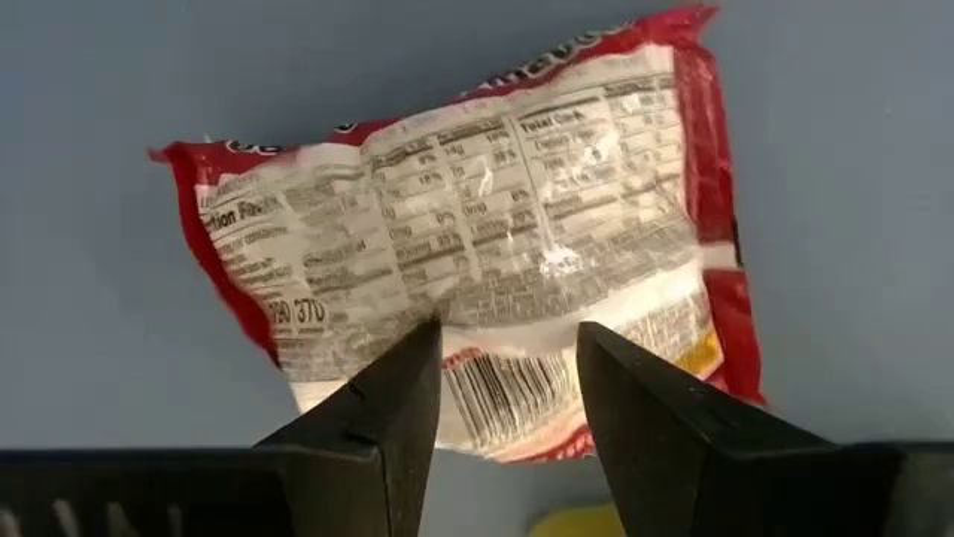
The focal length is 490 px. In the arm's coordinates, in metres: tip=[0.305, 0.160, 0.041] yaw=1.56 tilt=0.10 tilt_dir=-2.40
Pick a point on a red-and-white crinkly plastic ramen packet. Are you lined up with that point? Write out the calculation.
Red-and-white crinkly plastic ramen packet: pixel (477, 254)
Spot straight below the gripper: (519, 349)
Offset right in the picture ≈ -0.009 m
Offset up in the picture ≈ 0.022 m
Picture right, in the arm's axes = (cos(yaw), sin(yaw)) = (cos(1.56), sin(1.56)) = (0.011, 1.000)
Picture up, in the arm's axes = (-sin(yaw), cos(yaw)) = (-1.000, 0.011)
Move = offset right × picture right + offset up × picture up = -0.009 × (0.011, 1.000) + 0.022 × (-1.000, 0.011) = (-0.022, -0.009) m
Target = tip + move = (0.305, 0.160) + (-0.022, -0.009) = (0.283, 0.151) m
Distance to move = √((-0.022)² + (-0.009)²) = 0.024 m
Lined up (within 0.02 m)? 0.024 ≥ 0.02, so no
